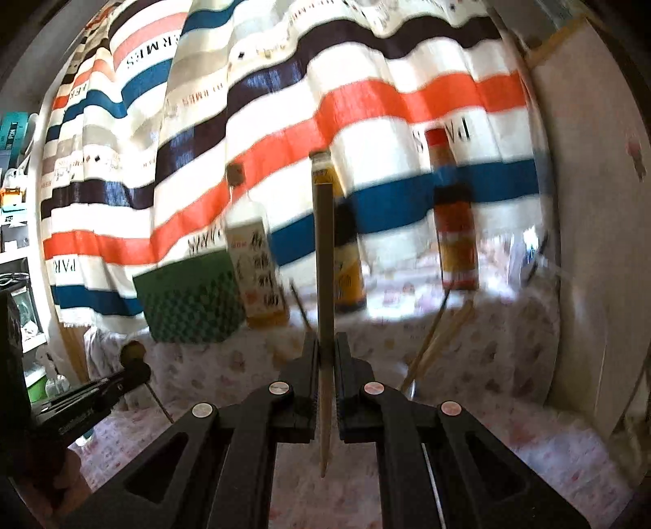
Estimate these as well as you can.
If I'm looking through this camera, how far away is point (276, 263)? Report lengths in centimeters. ~37.2 centimeters.
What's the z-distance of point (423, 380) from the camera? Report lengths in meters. ~0.334 meters.
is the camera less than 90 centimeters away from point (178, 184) Yes.
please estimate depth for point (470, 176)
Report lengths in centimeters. ~29.4 centimeters.
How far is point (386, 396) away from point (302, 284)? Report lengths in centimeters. ~34.9 centimeters.
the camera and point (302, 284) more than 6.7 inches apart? Yes.
